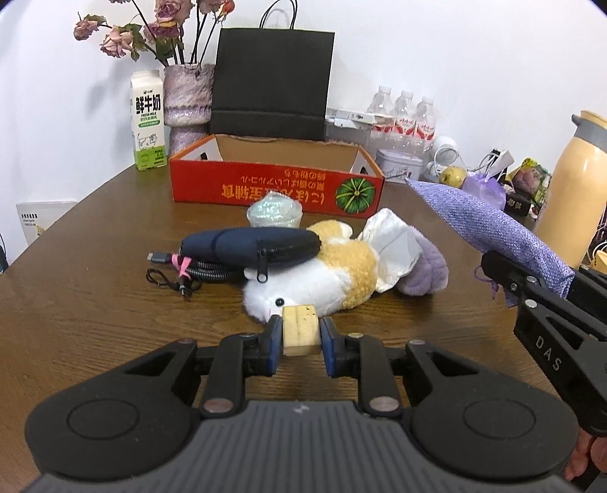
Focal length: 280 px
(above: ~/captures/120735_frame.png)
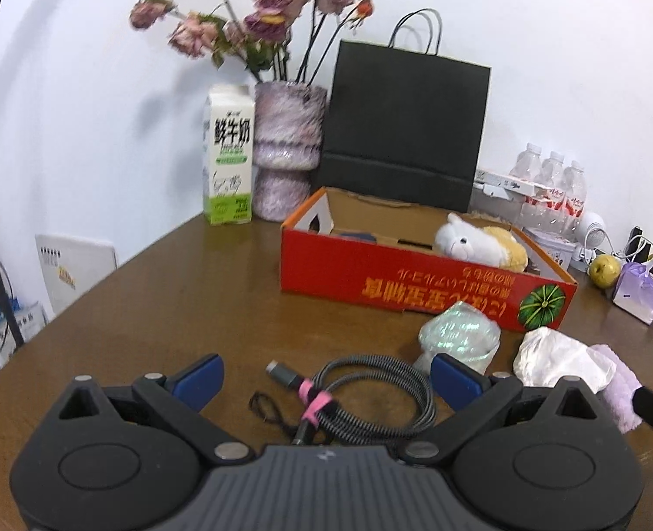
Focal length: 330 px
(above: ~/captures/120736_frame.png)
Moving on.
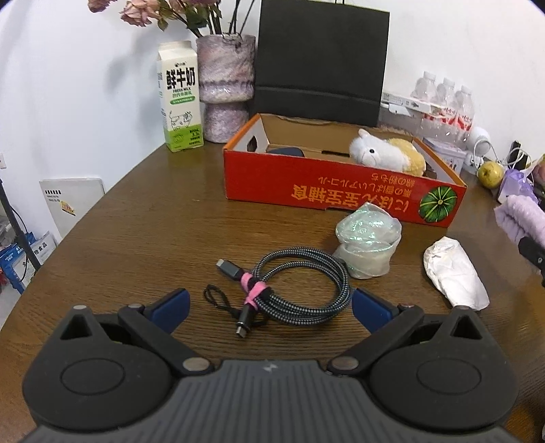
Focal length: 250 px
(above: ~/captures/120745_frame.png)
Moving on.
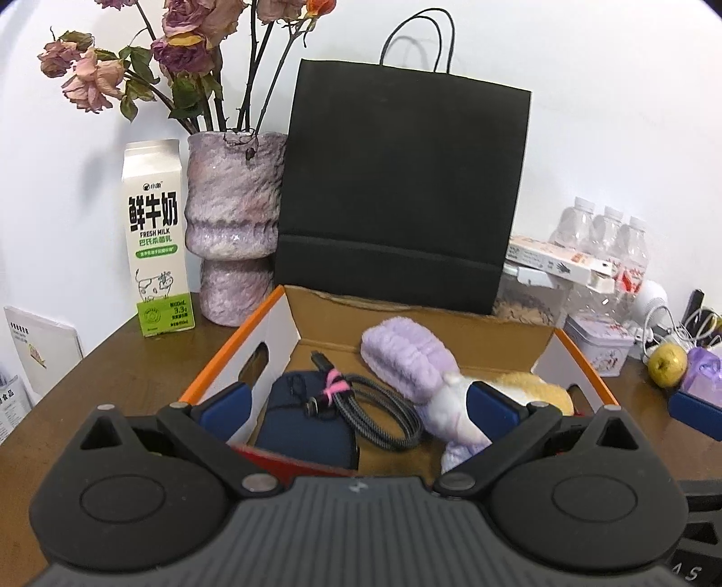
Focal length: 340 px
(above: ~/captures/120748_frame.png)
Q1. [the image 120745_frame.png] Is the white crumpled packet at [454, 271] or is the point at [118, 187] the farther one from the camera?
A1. Of the white crumpled packet at [454, 271] and the point at [118, 187], the more distant from the viewpoint is the point at [118, 187].

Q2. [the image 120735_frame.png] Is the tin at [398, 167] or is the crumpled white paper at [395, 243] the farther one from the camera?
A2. Between the crumpled white paper at [395, 243] and the tin at [398, 167], the one that lies farther from the camera is the tin.

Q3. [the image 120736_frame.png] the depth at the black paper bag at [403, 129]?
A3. The distance between the lens and the black paper bag at [403, 129] is 47.4 centimeters.

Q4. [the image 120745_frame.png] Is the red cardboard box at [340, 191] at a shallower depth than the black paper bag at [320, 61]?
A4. Yes

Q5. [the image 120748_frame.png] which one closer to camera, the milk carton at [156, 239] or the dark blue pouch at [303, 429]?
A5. For the milk carton at [156, 239] versus the dark blue pouch at [303, 429], closer to the camera is the dark blue pouch.

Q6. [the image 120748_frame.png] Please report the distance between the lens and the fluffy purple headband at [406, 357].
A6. The camera sees the fluffy purple headband at [406, 357] at a depth of 31.0 centimeters.

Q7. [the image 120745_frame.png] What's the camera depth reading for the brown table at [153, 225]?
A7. Seen from the camera, the brown table at [153, 225] lies at a depth of 28.9 centimeters.

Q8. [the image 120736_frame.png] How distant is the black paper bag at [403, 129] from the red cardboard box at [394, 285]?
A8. Between the red cardboard box at [394, 285] and the black paper bag at [403, 129], the distance is 29.1 centimeters.

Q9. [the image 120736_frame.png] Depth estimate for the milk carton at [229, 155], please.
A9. By my estimate, the milk carton at [229, 155] is 47.9 centimeters from the camera.

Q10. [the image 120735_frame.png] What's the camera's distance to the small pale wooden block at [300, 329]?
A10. The photo places the small pale wooden block at [300, 329] at a depth of 14.3 centimeters.

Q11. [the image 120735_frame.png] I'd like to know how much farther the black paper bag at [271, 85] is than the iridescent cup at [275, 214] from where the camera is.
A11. The depth gap between the iridescent cup at [275, 214] and the farther black paper bag at [271, 85] is 22.5 centimeters.

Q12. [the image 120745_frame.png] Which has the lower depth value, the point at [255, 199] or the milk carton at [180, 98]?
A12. Out of the point at [255, 199] and the milk carton at [180, 98], closest to the camera is the point at [255, 199].

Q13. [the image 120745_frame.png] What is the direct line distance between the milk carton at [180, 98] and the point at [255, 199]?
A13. The 3D distance between the milk carton at [180, 98] and the point at [255, 199] comes to 28.6 centimeters.

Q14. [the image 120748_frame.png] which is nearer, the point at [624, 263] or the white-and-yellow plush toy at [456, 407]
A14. Comparing how far the point at [624, 263] and the white-and-yellow plush toy at [456, 407] are from the camera, the nearer is the white-and-yellow plush toy at [456, 407].

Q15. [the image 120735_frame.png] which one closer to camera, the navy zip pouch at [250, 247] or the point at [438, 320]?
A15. Comparing how far the navy zip pouch at [250, 247] and the point at [438, 320] are from the camera, the nearer is the navy zip pouch at [250, 247].

